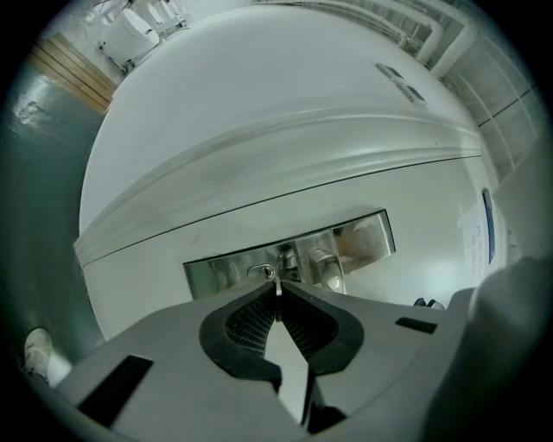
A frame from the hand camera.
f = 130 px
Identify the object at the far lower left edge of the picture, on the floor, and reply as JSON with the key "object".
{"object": "shoe"}
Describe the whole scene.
A fisheye view looks past a gripper with dark ribbed jaws towards a large white unit with a shiny metal panel on its front. The floor on the left is dark green, with some wooden boards farther back. White pipes and a tiled wall can be seen at the upper right.
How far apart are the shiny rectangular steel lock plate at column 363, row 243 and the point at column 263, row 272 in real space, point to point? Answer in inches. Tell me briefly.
5.5 in
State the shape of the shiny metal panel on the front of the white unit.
A long rectangle
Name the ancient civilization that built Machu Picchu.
The Inca civilization built Machu Picchu.
